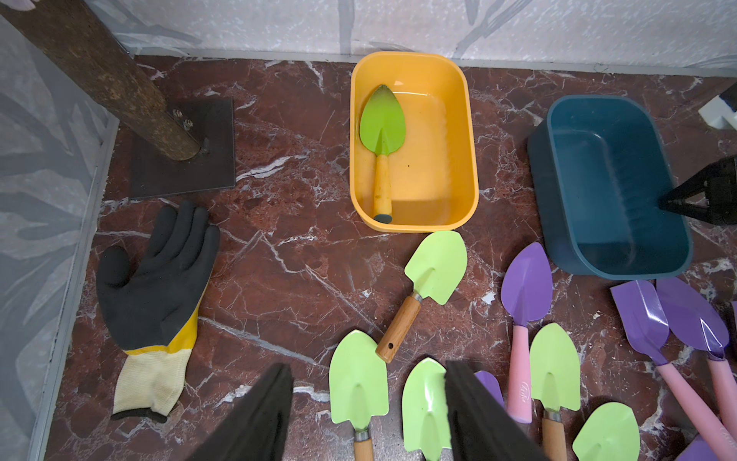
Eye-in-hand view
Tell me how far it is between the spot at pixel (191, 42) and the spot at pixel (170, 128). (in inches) It's about 8.6 inches.
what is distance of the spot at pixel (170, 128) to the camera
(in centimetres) 32.4 centimetres or so.
